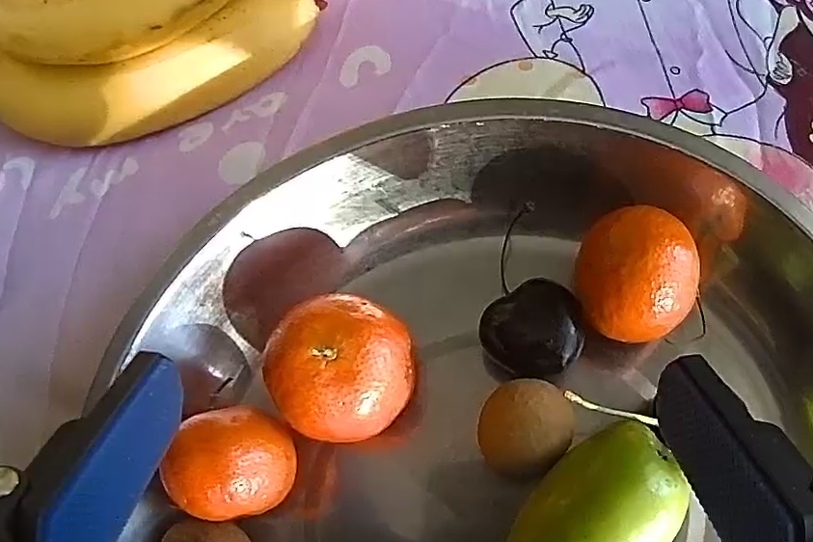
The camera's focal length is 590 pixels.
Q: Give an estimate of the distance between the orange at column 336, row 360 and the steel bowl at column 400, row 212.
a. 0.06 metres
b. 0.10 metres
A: a
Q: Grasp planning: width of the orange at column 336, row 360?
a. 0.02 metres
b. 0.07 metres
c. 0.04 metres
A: c
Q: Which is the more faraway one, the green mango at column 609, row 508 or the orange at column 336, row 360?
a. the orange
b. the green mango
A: a
